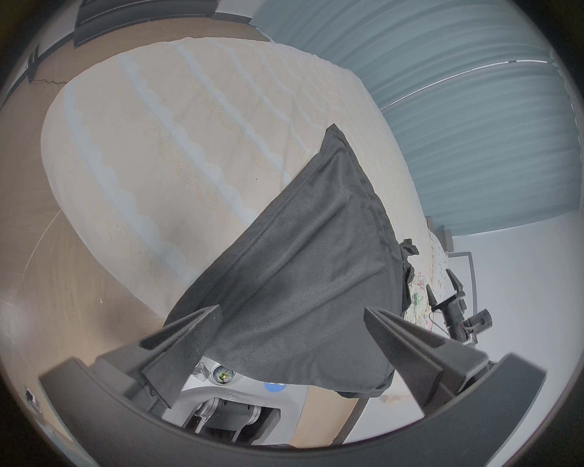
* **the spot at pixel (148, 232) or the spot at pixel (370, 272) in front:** the spot at pixel (148, 232)
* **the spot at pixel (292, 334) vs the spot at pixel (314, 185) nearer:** the spot at pixel (292, 334)
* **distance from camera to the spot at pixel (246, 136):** 17 centimeters
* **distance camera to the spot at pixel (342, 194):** 24 centimeters
